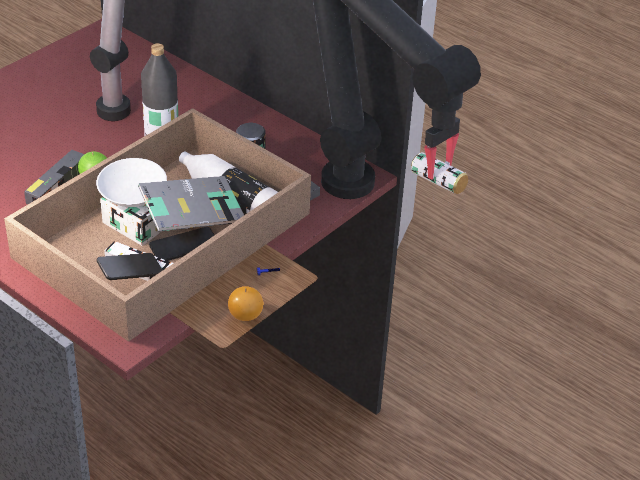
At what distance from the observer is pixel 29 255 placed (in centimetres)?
290.3

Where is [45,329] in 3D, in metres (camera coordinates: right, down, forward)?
(-0.543, 0.177, 2.530)

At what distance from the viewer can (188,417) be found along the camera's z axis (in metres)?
3.81

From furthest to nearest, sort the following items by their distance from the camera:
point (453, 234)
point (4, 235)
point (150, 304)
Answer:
point (453, 234)
point (4, 235)
point (150, 304)

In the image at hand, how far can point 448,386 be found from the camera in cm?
395.1

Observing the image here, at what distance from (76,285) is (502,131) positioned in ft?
8.36

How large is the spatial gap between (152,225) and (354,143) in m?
0.52

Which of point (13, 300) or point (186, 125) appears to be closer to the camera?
point (13, 300)

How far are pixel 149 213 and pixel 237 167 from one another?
323 mm

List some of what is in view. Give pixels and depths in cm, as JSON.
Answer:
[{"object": "phone", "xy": [129, 266], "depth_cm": 284.6}, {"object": "can", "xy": [440, 174], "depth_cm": 293.2}]

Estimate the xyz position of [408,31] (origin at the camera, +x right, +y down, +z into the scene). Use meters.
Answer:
(0.194, -0.458, 2.810)

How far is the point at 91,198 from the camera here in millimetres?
3083

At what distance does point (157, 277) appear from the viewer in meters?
2.77

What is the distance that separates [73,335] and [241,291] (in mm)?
380

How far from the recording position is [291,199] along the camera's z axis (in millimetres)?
3042

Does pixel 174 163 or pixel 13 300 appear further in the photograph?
pixel 174 163

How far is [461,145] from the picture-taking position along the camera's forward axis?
4.90 meters

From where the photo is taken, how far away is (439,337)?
411.1 cm
